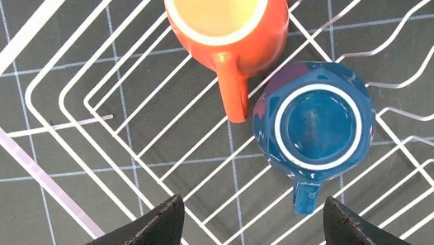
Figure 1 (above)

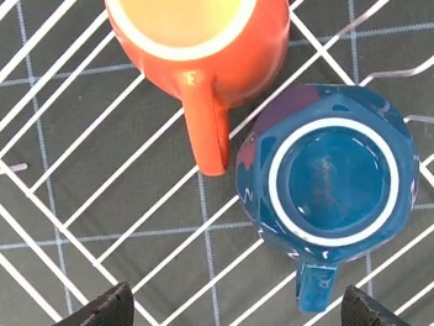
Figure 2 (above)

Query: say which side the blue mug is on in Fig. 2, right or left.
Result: right
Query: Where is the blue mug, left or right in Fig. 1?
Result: right
